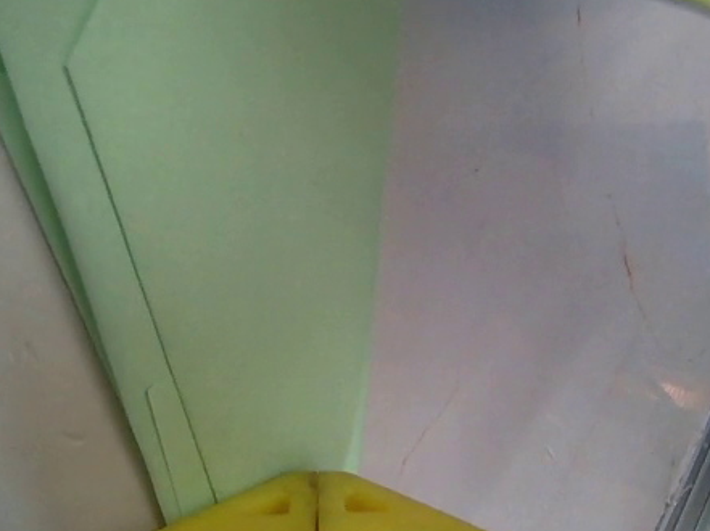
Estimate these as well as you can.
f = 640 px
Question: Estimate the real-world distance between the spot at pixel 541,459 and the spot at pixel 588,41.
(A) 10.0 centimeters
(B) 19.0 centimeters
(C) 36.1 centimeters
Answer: (A) 10.0 centimeters

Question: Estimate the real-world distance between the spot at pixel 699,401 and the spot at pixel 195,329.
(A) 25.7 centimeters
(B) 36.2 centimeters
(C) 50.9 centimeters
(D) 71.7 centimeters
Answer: (A) 25.7 centimeters

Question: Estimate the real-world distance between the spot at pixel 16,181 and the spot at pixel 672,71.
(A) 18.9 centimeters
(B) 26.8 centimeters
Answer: (A) 18.9 centimeters

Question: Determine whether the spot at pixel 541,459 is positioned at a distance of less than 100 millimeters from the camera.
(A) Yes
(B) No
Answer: (B) No

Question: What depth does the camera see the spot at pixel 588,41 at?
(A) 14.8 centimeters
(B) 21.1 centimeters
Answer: (A) 14.8 centimeters

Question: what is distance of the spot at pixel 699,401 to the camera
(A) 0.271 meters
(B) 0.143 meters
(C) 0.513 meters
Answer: (A) 0.271 meters

